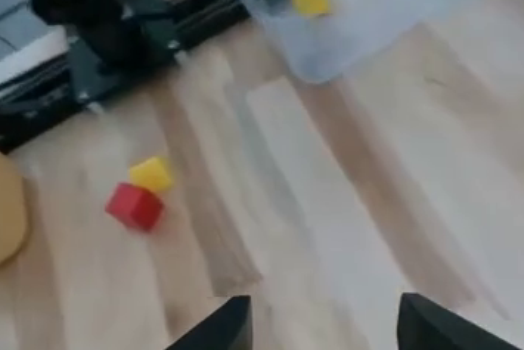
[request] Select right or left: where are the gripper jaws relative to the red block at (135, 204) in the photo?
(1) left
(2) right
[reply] (2)
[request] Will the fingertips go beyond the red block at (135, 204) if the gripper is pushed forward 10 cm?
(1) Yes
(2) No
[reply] (2)
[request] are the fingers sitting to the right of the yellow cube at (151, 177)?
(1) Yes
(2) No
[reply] (1)
